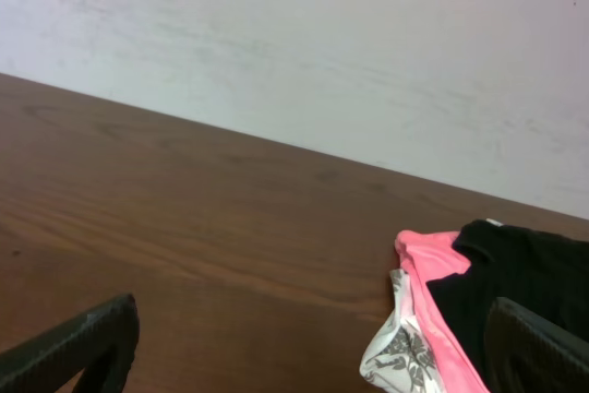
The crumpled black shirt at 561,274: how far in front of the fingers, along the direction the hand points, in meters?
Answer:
0.228
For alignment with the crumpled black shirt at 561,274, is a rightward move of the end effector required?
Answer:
Yes
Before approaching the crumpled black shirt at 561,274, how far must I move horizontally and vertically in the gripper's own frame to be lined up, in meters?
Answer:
right 0.257 and down 0.156
